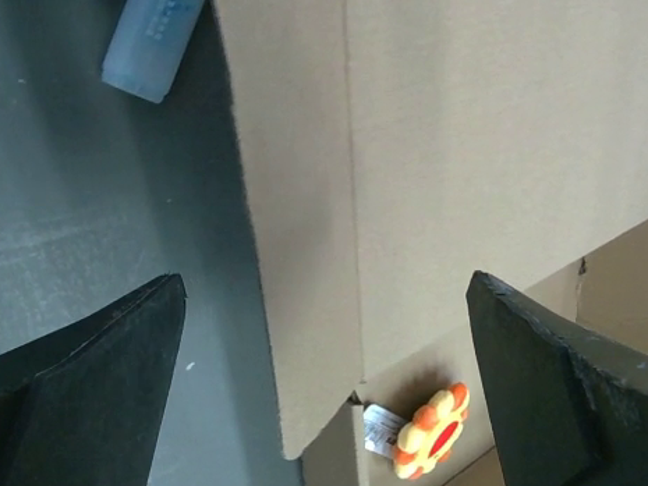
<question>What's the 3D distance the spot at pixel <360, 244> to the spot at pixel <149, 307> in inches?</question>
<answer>3.1 inches.</answer>
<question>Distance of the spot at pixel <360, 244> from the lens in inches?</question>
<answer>7.2 inches.</answer>
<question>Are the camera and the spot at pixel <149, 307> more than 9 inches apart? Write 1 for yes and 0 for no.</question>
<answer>0</answer>
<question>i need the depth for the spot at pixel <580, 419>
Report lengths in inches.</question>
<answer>3.3 inches.</answer>
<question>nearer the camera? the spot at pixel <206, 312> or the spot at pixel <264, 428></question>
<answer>The spot at pixel <206, 312>.</answer>
